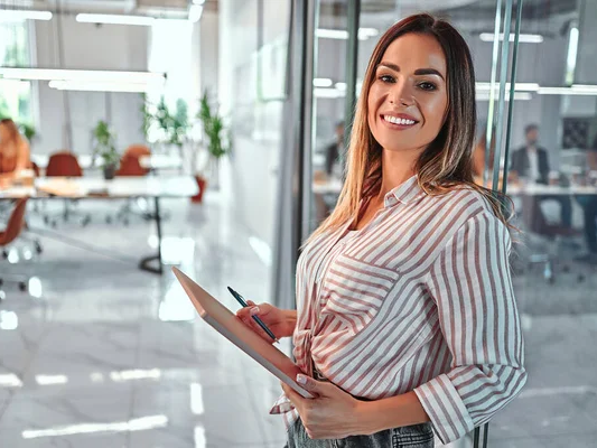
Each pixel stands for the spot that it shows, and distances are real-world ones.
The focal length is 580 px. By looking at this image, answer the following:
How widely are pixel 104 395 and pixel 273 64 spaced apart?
4.08 metres

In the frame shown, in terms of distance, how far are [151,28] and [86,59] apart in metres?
1.43

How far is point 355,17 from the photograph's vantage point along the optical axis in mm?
3246

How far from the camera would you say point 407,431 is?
3.65 ft

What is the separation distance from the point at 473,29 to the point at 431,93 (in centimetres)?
308

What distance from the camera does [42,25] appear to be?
1112 cm

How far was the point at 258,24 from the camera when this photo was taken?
24.2 ft

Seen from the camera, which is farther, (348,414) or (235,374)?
(235,374)

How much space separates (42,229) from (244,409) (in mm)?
5848

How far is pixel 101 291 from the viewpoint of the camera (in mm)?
5250

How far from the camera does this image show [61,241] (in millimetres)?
7261

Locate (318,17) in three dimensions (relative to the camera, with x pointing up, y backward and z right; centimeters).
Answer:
(146, -410, 14)

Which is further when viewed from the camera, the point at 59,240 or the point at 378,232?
the point at 59,240

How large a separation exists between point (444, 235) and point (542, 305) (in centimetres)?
376

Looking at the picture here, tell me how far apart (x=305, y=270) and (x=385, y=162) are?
291mm

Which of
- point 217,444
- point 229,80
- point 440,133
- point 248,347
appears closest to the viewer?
point 248,347

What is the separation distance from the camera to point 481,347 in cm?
96

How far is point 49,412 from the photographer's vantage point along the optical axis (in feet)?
10.0

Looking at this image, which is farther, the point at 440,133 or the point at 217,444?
the point at 217,444

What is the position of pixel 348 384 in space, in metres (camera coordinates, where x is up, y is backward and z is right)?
(-0.31, -1.11, 0.10)

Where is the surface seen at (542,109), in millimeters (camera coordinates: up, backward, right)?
(758, -3845, 1611)

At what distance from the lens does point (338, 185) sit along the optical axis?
4147 mm

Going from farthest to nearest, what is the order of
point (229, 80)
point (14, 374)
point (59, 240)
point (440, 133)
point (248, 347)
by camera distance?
point (229, 80) → point (59, 240) → point (14, 374) → point (440, 133) → point (248, 347)
